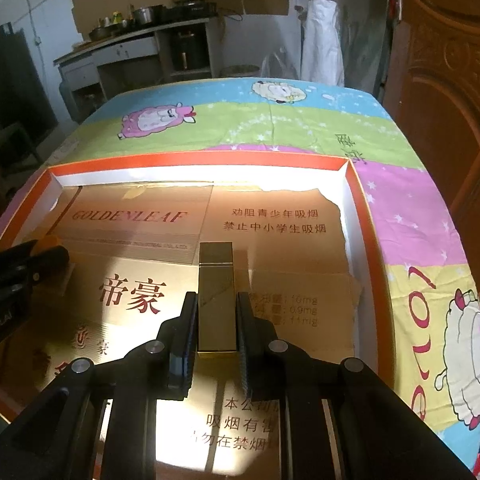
Q: The bright cartoon-print cloth near (x=307, y=126) is where the gold bar needs to go. Does it have to move closer to the camera or farther from the camera?
A: farther
Q: Pretend the robot grabs the gold bar and brings it to the bright cartoon-print cloth near (x=307, y=126). Does the gripper carry it left or right in the frame?
A: right
Q: Direction in the image for moving the bright cartoon-print cloth near (x=307, y=126) to the gold bar? Answer up or down.
A: down
